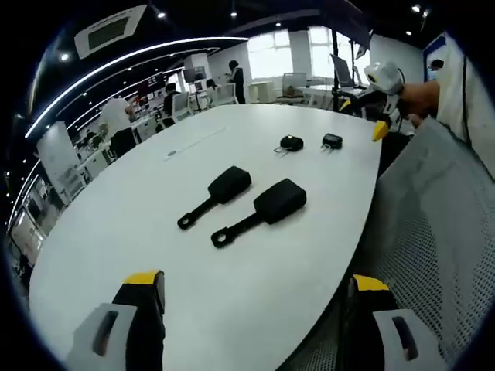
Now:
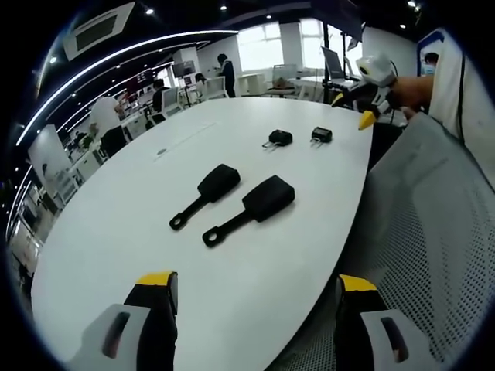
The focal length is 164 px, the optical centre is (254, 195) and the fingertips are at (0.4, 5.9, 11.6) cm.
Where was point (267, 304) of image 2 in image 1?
[273, 307]
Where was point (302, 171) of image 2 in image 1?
[313, 176]
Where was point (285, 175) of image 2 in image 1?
[296, 178]
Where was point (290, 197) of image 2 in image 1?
[302, 200]
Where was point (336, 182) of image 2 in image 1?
[346, 188]
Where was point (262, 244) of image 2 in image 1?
[272, 246]
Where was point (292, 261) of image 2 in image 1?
[301, 265]
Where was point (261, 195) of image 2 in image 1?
[273, 198]
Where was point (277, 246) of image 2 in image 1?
[286, 249]
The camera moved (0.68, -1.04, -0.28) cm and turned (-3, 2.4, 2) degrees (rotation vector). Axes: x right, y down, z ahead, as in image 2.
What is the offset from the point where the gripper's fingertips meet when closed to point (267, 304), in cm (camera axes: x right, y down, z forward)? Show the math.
Same point in image 1: (273, 307)
Lens distortion: too large to triangulate
Depth by eye ≈ 15.9 cm
Right of the camera ≈ 1.5 cm
Down from the camera ≈ 12.6 cm
Offset = (right, down, depth) - fingertips = (1.5, 12.6, 15.9) - (0.4, 5.9, 11.6) = (1.1, 6.7, 4.3) cm
If I closed now, would that point be between the fingertips? no
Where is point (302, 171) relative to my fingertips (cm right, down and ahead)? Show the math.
Same point in image 1: (313, 176)
Lens distortion: small
With the camera's turn undone = (313, 176) rotated by (3, -2.4, -2) degrees = (305, 166)
Shift in y = 166 - 171 = -5 px, too small to triangulate
Depth by eye ≈ 31.6 cm
Right of the camera ≈ 9.5 cm
Down from the camera ≈ -4.8 cm
Offset = (right, down, depth) - fingertips = (9.5, -4.8, 31.6) - (0.4, 5.9, 11.6) = (9.1, -10.7, 20.0) cm
If I closed now, would that point be between the fingertips? no
